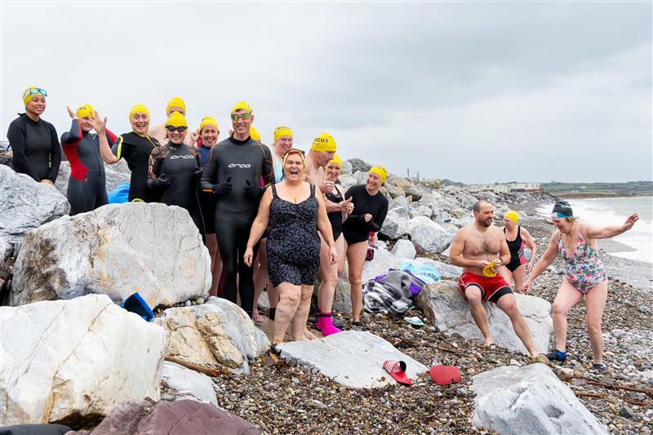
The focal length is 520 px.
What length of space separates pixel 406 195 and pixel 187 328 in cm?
1888

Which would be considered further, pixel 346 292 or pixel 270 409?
pixel 346 292

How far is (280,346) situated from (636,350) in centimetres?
604

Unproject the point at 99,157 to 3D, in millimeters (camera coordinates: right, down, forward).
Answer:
(-2940, -781, 6754)

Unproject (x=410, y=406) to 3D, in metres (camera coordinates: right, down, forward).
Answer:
(0.77, 1.71, 4.74)

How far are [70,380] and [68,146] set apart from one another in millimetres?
4111

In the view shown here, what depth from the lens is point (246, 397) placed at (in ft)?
14.4

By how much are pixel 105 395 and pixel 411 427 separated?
246cm

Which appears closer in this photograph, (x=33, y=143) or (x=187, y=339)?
(x=187, y=339)

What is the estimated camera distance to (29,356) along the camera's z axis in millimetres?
3090

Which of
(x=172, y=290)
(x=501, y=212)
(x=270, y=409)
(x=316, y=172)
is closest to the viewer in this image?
(x=270, y=409)

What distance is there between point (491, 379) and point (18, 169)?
622cm

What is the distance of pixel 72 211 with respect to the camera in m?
6.59

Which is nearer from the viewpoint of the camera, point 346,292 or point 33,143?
point 33,143

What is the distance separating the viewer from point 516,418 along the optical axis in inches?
168

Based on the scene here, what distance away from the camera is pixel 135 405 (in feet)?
10.3

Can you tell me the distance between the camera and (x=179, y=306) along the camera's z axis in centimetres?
534

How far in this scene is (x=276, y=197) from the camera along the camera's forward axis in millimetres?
5625

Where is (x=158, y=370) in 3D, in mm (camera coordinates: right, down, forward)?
(-1203, 1100, 3744)

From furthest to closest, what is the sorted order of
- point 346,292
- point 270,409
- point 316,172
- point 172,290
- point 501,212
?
point 501,212, point 346,292, point 316,172, point 172,290, point 270,409

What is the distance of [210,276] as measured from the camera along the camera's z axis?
5.73 metres

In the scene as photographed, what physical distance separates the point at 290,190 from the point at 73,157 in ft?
9.42

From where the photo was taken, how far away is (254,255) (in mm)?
6125
